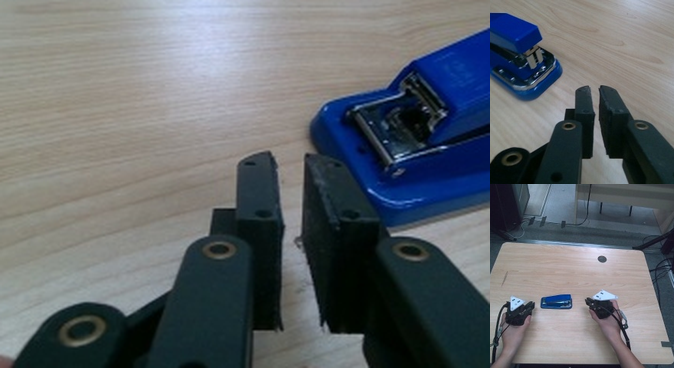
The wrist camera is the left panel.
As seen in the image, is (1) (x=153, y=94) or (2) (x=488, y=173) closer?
(2) (x=488, y=173)

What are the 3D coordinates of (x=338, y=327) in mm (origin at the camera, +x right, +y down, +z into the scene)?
(15, 23, 66)

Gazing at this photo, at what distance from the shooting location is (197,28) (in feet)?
0.585

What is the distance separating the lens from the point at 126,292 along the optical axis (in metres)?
0.108

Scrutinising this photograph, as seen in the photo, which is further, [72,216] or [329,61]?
[329,61]

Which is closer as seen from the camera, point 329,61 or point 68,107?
point 68,107

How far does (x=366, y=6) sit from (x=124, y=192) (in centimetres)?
15.7

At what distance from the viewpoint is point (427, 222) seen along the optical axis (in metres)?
0.132

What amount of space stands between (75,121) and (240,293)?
11.5cm

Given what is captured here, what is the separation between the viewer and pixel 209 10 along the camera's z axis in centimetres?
18.7

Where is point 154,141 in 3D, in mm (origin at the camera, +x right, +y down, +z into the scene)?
(-31, -14, 139)

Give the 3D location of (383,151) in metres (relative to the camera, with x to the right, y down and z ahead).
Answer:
(0.043, -0.010, 0.125)

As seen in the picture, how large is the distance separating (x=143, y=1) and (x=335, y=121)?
0.364ft

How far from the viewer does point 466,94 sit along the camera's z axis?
0.113 metres

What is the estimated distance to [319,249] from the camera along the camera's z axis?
71mm

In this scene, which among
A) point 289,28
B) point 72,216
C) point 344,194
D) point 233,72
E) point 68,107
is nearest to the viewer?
point 344,194

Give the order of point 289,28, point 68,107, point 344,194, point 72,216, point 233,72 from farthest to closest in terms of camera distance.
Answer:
point 289,28, point 233,72, point 68,107, point 72,216, point 344,194

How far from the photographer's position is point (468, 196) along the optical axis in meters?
0.128

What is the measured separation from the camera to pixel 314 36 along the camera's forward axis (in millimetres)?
185

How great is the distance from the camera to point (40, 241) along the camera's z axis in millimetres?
114

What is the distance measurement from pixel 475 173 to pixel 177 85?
0.110 meters

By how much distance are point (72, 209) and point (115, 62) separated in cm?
6.8

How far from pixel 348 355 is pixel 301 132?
0.254 feet
